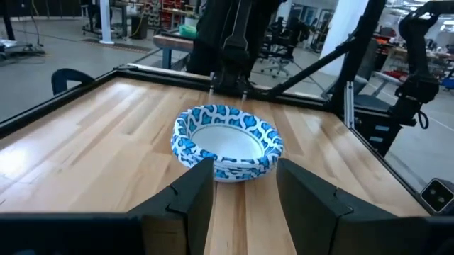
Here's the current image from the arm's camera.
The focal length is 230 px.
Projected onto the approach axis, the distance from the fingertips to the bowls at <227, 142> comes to 0.309 metres.
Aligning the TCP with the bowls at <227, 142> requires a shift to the left.
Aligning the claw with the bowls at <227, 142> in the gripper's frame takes 0.014 metres to the left and 0.117 metres down.
